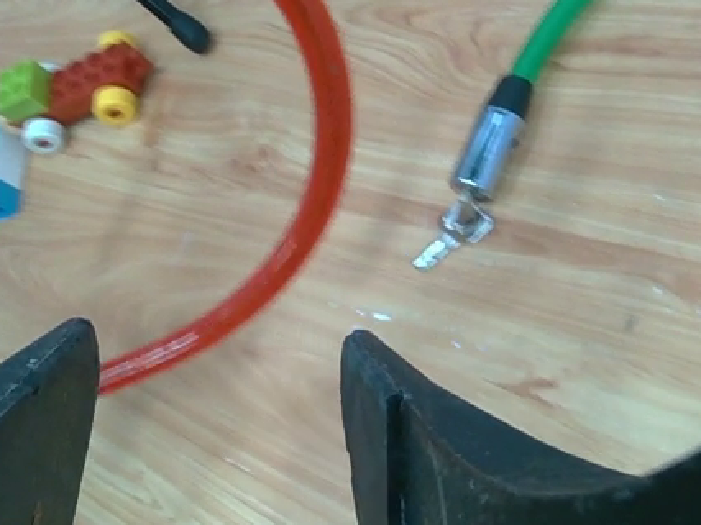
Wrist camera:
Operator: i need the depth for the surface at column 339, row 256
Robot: I'd estimate 36.2 centimetres.
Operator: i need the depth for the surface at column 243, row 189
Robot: I'd estimate 39.9 centimetres.
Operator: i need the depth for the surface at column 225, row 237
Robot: I'd estimate 39.3 centimetres.
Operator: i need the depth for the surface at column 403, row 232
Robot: I'd estimate 35.3 centimetres.
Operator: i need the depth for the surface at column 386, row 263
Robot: I'd estimate 35.0 centimetres.
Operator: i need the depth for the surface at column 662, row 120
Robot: I'd estimate 32.4 centimetres.
